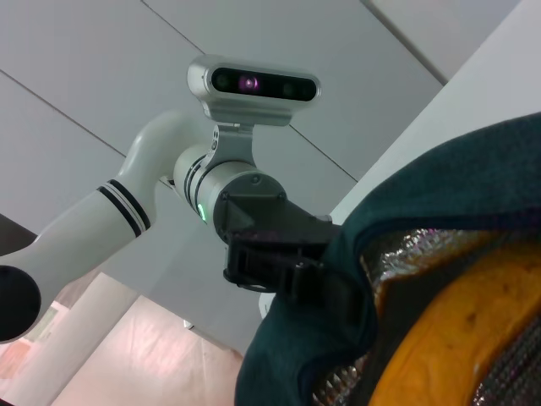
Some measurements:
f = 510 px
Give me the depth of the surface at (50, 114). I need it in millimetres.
That's 1376 millimetres.
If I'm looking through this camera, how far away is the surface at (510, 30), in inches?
Around 26.5 inches.
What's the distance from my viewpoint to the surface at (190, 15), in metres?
1.296 metres or so.
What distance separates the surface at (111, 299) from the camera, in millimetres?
Somewhere near 3824 millimetres.
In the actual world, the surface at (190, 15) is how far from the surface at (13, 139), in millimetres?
They're about 584 millimetres apart.
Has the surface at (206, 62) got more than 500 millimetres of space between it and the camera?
no
